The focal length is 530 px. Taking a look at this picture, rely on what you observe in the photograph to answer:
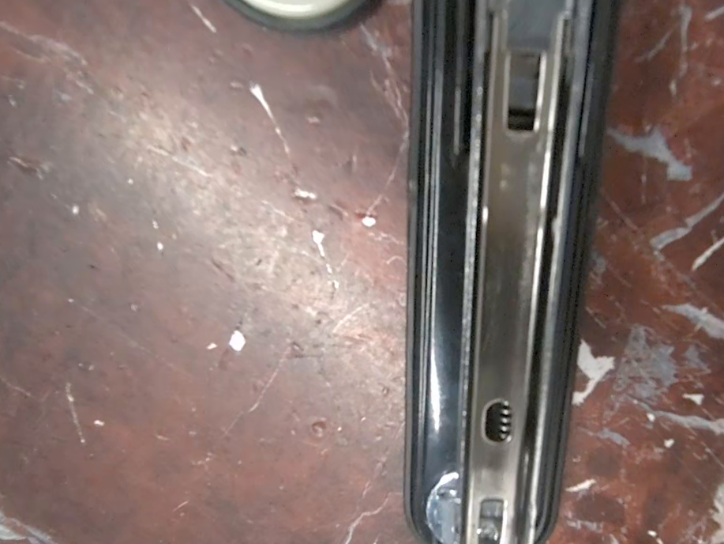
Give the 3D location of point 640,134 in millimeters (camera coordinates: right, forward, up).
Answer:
(57, 103, 26)

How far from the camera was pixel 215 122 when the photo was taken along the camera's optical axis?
0.12 m

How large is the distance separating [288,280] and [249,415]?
39 mm

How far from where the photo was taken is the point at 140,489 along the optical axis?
16.4cm

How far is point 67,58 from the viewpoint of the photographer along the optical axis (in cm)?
12.5

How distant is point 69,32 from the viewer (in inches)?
4.83

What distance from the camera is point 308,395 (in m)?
0.14

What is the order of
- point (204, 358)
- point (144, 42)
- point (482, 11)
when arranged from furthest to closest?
1. point (204, 358)
2. point (144, 42)
3. point (482, 11)

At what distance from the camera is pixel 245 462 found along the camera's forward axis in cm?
15.3

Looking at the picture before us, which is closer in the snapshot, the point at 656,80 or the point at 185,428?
the point at 656,80

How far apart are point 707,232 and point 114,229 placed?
133 mm

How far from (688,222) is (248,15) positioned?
0.317ft

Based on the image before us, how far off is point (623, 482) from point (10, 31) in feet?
0.56

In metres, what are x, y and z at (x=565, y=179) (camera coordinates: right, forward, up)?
(0.033, 0.083, 0.014)

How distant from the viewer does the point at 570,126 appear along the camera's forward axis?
8.0cm

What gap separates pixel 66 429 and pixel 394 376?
0.303 ft

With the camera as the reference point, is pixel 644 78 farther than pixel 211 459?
No

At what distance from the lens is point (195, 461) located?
15.6 centimetres

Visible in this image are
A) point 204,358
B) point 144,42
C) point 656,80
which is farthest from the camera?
point 204,358

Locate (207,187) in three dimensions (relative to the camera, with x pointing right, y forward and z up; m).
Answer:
(-0.032, 0.128, 0.017)

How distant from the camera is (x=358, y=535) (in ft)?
0.51

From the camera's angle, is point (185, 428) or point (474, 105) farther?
point (185, 428)

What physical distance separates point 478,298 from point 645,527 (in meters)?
0.10
